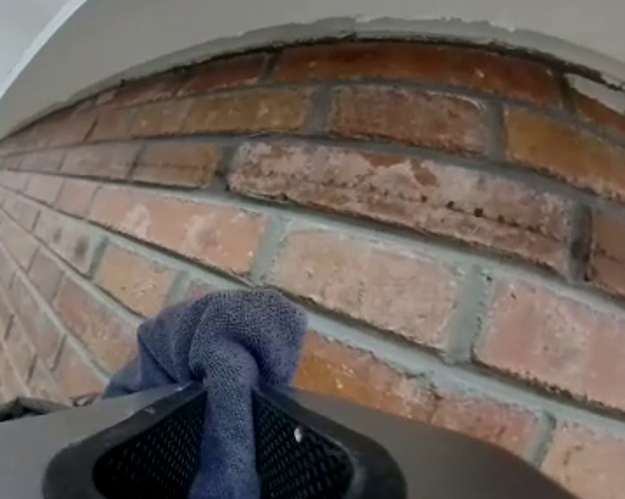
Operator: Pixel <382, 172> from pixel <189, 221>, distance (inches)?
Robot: 5.6 inches
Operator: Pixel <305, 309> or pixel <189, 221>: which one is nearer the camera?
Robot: pixel <305, 309>
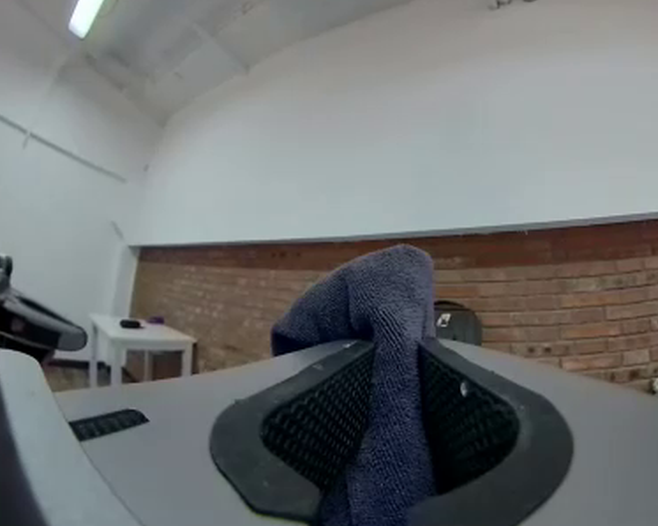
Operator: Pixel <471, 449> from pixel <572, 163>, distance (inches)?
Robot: 41.3 inches
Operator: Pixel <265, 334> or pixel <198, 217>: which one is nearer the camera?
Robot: pixel <265, 334>
